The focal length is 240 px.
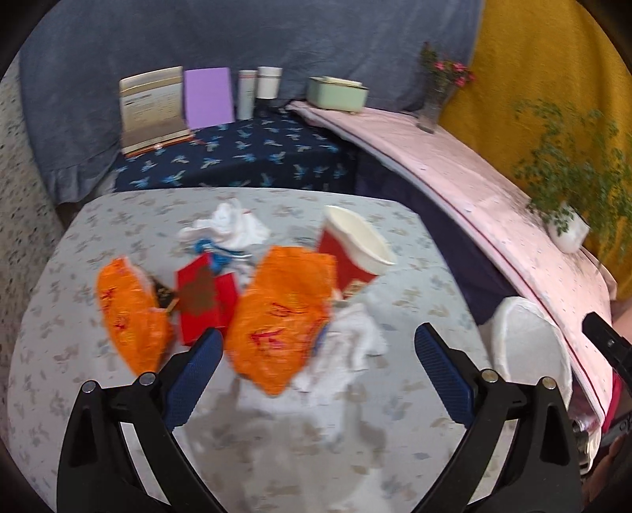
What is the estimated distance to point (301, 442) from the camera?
0.543 ft

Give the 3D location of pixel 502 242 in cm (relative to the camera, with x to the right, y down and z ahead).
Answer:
(36.8, -2.7, 37.9)

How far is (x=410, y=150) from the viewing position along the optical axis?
62.1 cm

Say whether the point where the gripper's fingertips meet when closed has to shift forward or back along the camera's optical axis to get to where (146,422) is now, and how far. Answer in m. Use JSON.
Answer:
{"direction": "back", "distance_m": 0.087}

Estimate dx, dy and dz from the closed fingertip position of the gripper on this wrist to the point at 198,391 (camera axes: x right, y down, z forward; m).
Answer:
(-0.047, 0.019, -0.053)

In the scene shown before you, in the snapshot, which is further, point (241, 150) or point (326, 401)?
point (241, 150)

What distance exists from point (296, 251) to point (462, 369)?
0.584 ft

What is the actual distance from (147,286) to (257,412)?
157 millimetres

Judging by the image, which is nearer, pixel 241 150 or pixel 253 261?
pixel 253 261

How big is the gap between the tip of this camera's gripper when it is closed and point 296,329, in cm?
7.0

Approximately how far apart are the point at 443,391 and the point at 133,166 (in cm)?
69.3

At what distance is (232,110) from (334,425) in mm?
915

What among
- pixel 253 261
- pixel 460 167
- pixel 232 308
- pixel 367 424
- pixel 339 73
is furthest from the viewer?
pixel 339 73

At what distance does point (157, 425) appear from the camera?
43 mm

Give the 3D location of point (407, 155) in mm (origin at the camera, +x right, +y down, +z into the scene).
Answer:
(225, -250, 537)

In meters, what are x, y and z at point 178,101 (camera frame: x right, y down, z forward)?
(-0.446, -0.500, 0.573)

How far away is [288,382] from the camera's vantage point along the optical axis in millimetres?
176

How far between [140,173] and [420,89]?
1227 mm

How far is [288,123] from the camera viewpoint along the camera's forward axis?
78.2 centimetres

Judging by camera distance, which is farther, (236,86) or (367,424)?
(236,86)

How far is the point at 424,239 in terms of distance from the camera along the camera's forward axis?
1.285 feet

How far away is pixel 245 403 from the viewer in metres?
0.182

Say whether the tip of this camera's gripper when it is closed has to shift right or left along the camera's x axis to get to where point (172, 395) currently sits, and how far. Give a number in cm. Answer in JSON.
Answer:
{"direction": "left", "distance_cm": 4.7}

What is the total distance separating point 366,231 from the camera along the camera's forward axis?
0.239 meters

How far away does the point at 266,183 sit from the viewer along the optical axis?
615 millimetres

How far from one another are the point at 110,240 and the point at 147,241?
7.5 cm

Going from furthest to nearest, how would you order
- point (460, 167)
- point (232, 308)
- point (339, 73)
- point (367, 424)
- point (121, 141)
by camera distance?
1. point (339, 73)
2. point (460, 167)
3. point (121, 141)
4. point (232, 308)
5. point (367, 424)
